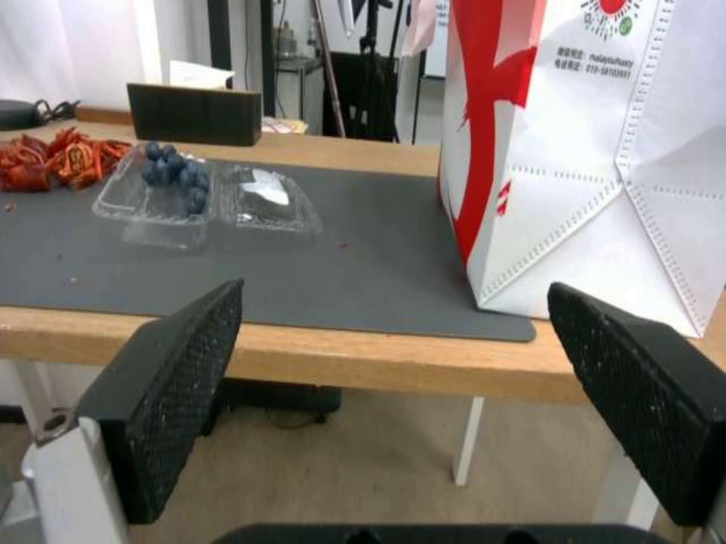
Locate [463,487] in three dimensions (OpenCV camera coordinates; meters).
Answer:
(0.308, 0.502, 1.135)

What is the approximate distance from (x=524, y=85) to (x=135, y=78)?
33.42 inches

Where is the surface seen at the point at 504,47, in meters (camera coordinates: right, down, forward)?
(0.106, -0.127, 0.274)

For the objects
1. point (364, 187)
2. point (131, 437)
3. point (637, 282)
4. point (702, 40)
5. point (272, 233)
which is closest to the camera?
point (131, 437)

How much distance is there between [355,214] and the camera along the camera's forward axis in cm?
48.1

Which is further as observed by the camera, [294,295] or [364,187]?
[364,187]

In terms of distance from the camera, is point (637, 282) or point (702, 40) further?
point (637, 282)

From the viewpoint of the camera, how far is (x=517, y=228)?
0.286m

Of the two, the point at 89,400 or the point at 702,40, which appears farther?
the point at 702,40

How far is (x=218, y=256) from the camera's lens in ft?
1.192

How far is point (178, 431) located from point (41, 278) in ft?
1.073

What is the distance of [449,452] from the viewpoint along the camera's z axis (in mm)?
1228

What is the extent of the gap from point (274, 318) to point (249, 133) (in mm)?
518

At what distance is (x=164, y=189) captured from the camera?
452 mm

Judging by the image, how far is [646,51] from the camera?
0.810ft

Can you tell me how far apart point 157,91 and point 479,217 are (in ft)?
2.108

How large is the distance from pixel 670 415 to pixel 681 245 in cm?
28.5

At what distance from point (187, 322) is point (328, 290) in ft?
0.765

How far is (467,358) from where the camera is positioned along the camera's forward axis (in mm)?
267

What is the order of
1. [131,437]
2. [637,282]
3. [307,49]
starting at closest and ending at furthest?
[131,437], [637,282], [307,49]

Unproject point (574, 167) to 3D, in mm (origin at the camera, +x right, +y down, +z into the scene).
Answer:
(156, -59, 271)

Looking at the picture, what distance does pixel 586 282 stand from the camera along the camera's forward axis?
0.298 meters

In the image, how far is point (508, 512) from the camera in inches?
42.61
